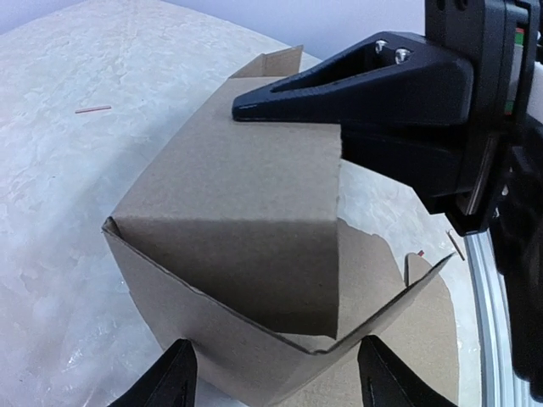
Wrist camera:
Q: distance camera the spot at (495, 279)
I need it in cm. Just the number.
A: 28.8
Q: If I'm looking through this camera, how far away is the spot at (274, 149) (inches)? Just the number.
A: 3.2
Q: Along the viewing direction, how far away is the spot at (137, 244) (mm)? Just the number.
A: 73
